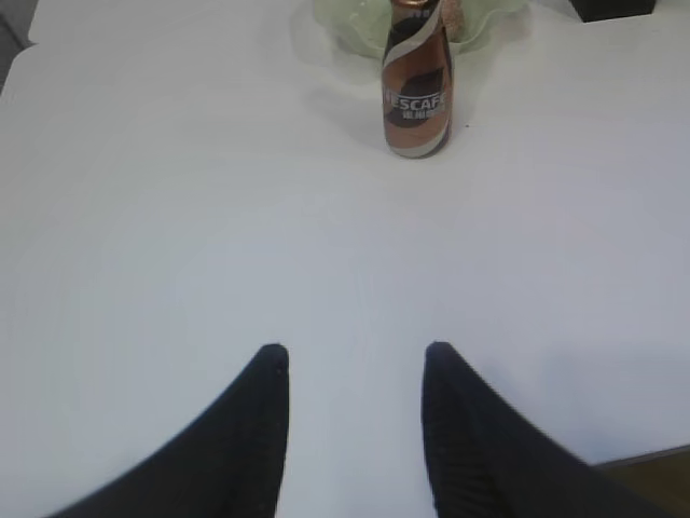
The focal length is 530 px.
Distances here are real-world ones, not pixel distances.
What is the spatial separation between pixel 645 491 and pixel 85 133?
538mm

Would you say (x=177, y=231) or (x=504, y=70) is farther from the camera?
(x=504, y=70)

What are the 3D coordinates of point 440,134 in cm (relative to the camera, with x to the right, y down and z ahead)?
(7.9, -8.9, 43.9)

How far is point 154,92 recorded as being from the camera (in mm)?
554

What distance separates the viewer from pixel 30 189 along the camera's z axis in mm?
486

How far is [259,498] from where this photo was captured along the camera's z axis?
0.091 m

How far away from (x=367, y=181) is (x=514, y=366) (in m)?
0.192

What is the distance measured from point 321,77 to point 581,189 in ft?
0.893

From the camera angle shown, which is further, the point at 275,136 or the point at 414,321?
the point at 275,136

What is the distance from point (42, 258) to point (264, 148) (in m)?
0.205

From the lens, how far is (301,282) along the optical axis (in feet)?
1.295

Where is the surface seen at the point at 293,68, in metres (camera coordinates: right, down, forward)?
(-0.053, -0.180, 0.553)

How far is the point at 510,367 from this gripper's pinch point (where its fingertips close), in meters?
0.247

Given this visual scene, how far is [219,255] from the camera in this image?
418 millimetres

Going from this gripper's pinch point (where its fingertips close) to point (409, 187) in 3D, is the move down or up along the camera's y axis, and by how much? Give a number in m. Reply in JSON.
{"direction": "up", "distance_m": 0.077}

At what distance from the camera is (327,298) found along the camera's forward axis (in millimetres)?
384

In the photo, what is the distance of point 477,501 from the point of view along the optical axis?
7.8 cm

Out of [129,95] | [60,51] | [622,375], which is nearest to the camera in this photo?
[622,375]

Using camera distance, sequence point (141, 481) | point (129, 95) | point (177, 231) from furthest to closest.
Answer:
point (129, 95) > point (177, 231) > point (141, 481)

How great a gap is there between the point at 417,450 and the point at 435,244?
151 millimetres

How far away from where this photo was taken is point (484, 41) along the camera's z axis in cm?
54.4

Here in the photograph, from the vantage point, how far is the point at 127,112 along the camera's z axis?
53.8 cm

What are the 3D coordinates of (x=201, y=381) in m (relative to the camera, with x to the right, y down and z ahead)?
(-0.096, 0.093, 0.356)

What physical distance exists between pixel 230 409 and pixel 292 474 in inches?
9.96

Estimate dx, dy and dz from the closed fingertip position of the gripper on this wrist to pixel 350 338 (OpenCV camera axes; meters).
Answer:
(0.002, 0.035, 0.243)

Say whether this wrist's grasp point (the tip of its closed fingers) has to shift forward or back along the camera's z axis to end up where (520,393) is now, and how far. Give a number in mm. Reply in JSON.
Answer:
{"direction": "forward", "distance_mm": 209}

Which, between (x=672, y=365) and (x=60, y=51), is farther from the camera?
(x=60, y=51)
